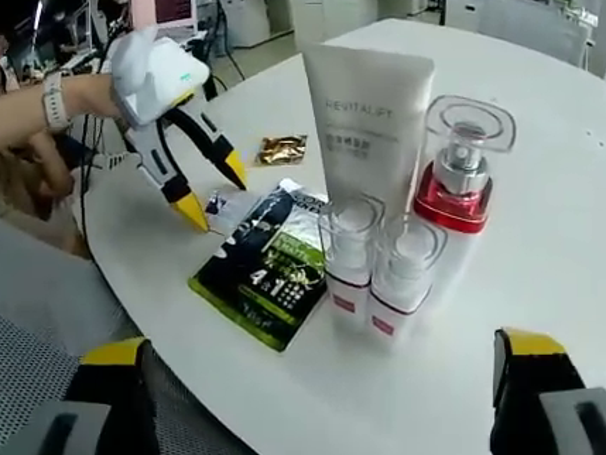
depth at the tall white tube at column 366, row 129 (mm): 125
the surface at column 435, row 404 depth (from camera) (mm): 167
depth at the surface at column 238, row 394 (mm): 196
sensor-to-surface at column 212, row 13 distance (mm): 2940
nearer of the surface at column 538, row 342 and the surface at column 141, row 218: surface at column 538, row 342
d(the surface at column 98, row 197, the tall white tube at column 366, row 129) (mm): 445
